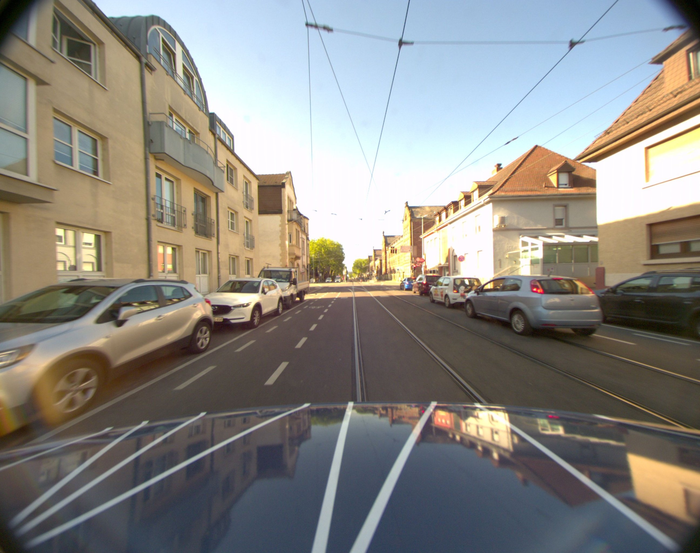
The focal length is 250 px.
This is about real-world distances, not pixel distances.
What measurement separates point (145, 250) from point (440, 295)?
39.3 feet

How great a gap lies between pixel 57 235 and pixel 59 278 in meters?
1.07

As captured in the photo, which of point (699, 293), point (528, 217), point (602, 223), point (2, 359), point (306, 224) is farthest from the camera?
point (306, 224)

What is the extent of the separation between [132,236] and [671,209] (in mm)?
18321

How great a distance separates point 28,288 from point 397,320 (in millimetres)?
9508

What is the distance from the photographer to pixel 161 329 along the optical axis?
4.31 meters

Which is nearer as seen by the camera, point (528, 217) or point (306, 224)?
point (528, 217)

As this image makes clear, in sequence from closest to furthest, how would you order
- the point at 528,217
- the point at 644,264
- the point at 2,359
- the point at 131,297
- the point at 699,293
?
the point at 2,359 < the point at 131,297 < the point at 699,293 < the point at 644,264 < the point at 528,217

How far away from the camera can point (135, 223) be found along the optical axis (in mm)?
7971

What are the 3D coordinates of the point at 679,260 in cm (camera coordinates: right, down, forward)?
(1127, -63, 844)

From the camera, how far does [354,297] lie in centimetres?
2004

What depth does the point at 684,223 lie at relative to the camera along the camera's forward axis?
8446mm

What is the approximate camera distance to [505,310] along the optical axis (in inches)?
252

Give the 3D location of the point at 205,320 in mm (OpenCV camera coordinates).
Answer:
(-3291, 936, 5537)

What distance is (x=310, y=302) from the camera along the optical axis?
55.4 feet

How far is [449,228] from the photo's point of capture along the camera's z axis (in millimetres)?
28353

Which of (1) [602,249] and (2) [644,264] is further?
(1) [602,249]

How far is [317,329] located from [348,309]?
4413 millimetres

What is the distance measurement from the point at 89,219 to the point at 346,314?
8.58 m

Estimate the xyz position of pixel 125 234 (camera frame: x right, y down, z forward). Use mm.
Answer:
(-7031, -1403, 7670)

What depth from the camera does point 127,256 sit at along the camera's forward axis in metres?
7.68

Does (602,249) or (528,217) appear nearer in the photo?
(602,249)

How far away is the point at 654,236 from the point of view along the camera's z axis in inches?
364
